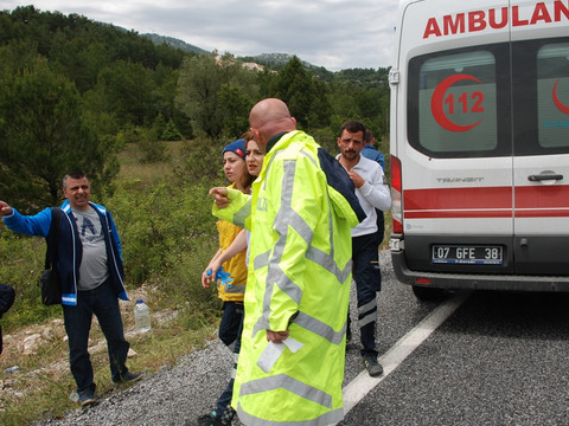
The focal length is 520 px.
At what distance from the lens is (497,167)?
4.17 metres

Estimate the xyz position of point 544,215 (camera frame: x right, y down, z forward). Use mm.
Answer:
(2028, 23, 4045)

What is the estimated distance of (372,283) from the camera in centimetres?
385

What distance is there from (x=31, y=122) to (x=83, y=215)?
669 inches

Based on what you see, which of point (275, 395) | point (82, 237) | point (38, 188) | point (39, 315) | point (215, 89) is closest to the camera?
point (275, 395)

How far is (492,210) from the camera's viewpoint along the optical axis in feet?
13.8

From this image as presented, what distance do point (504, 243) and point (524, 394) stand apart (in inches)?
55.2

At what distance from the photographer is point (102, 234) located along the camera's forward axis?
13.4 ft

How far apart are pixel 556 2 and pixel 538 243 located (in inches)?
72.2

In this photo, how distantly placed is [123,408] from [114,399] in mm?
221

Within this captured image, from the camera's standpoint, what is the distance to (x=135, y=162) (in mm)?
37914

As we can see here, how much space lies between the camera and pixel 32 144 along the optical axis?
18.8m

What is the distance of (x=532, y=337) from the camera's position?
13.5 feet

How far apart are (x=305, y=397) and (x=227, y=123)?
108 feet

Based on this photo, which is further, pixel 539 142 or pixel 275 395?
pixel 539 142

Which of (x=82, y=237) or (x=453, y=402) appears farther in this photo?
(x=82, y=237)

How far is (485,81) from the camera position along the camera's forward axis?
422cm

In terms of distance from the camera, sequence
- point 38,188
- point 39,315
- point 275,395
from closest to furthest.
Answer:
point 275,395
point 39,315
point 38,188

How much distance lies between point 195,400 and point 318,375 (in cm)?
145

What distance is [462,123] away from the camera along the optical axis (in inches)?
170

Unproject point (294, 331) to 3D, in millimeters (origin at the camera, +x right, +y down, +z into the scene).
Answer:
(41, 478, 2101)

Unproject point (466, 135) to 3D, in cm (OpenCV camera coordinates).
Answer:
(150, -64, 430)

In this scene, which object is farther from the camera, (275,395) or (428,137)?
(428,137)
